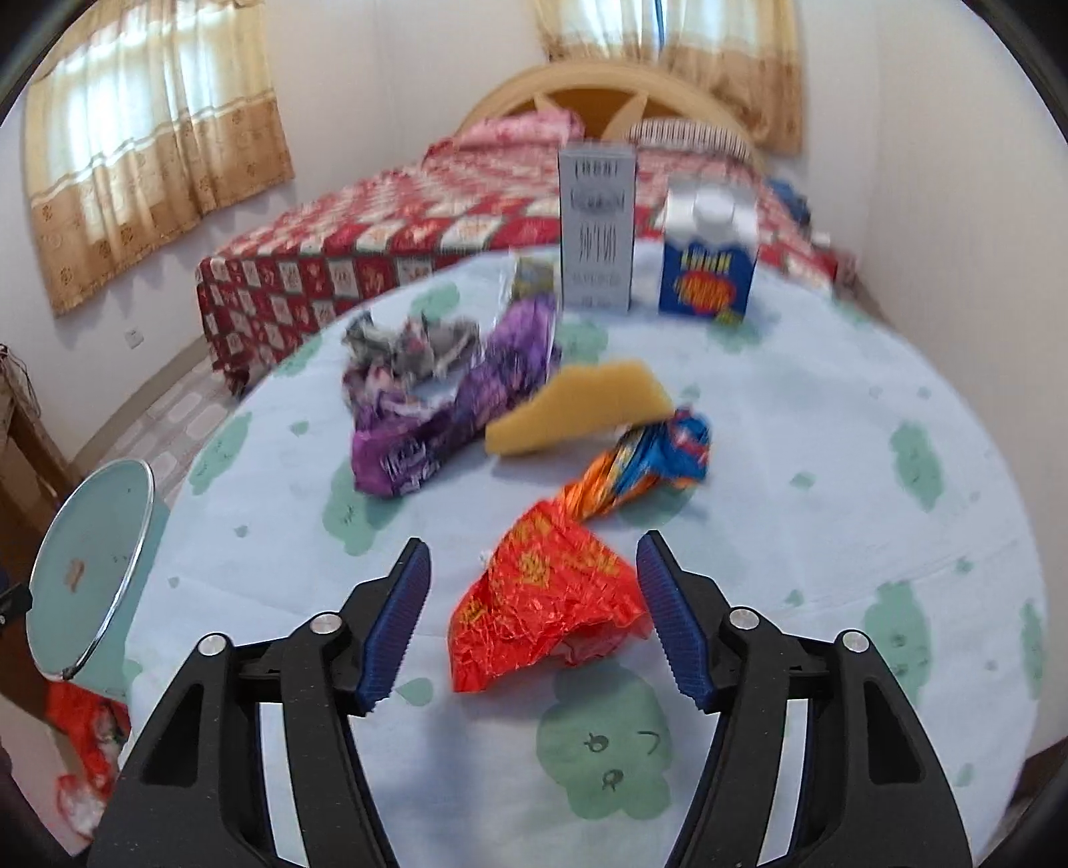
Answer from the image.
Ignoring how they appear in the image, which is bigger: the blue carton at (709, 221) or the red foil wrapper at (554, 589)?
The blue carton

Assuming the yellow sponge wedge at (587, 399) stays put, should the blue carton at (709, 221) be carried down or up in the picture to reach it?
Down

What is the depth of the red foil wrapper at (554, 589) relative to the blue carton at (709, 221), as seen from the camera: farther or closer?
Closer

